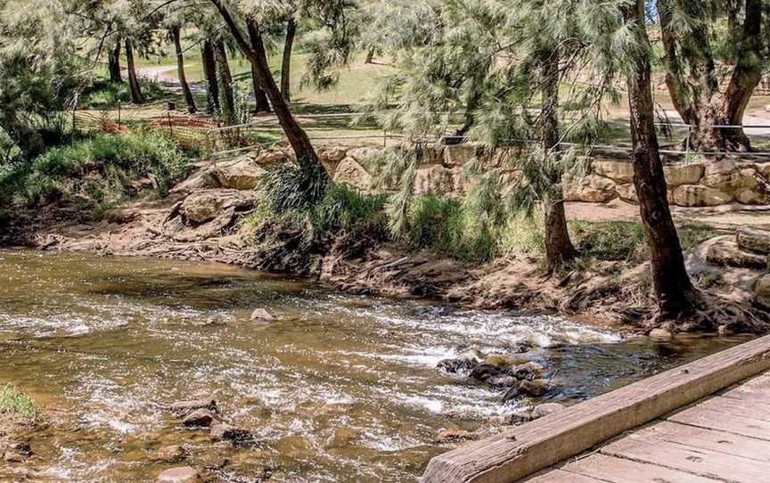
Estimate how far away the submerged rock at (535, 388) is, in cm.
871.9
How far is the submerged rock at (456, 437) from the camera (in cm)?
746.1
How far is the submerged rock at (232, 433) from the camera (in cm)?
739.5
